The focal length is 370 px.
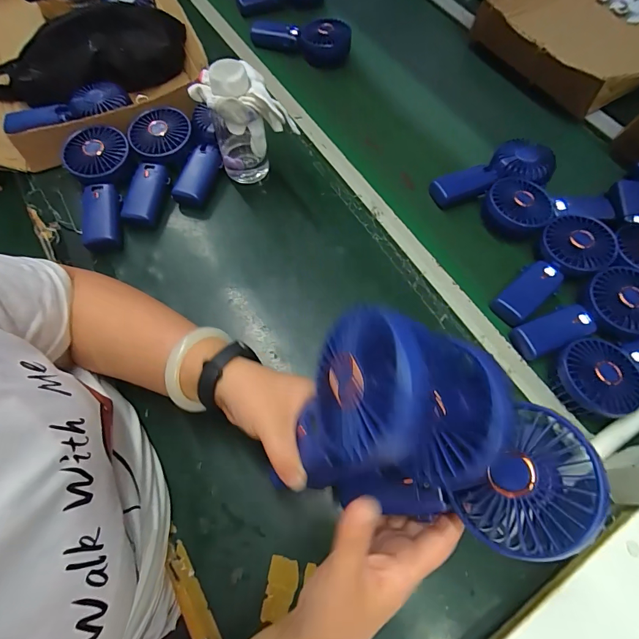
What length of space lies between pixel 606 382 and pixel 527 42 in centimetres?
58.9

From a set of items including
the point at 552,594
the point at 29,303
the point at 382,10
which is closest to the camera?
the point at 29,303

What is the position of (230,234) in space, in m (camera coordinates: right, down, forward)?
(-0.122, -0.116, 0.505)

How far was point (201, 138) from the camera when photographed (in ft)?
1.718

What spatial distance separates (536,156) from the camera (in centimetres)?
52.1

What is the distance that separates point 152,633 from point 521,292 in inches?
21.58

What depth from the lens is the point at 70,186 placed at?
527mm

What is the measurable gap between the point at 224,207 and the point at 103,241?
0.529 ft

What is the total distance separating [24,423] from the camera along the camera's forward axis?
215 millimetres

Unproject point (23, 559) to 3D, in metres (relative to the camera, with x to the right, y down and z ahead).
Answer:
(-0.154, 0.125, 0.189)

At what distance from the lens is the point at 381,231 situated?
508 mm

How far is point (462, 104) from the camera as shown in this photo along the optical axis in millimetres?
770

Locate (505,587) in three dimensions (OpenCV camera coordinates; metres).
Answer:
(0.172, 0.248, 0.335)

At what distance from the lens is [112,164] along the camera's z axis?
0.506 metres

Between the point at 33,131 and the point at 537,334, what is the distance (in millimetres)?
688

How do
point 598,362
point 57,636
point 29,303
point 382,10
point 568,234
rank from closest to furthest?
1. point 57,636
2. point 29,303
3. point 598,362
4. point 568,234
5. point 382,10

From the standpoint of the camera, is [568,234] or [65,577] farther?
[568,234]

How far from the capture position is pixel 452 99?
0.775m

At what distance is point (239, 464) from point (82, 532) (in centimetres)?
18.0

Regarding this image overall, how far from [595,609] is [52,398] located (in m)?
0.465

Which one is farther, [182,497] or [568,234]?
[568,234]

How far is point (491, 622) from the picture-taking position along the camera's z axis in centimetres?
32.1

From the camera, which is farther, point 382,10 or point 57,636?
point 382,10
